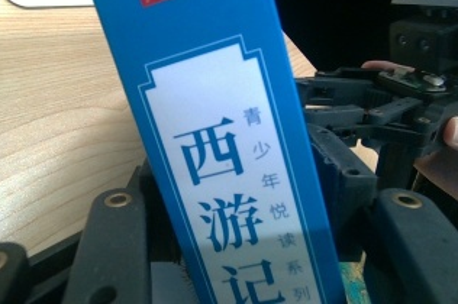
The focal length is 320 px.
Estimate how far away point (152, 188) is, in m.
0.08
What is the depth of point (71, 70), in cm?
20.6
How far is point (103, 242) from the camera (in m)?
0.06
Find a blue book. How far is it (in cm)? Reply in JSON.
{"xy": [186, 7], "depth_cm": 5.8}
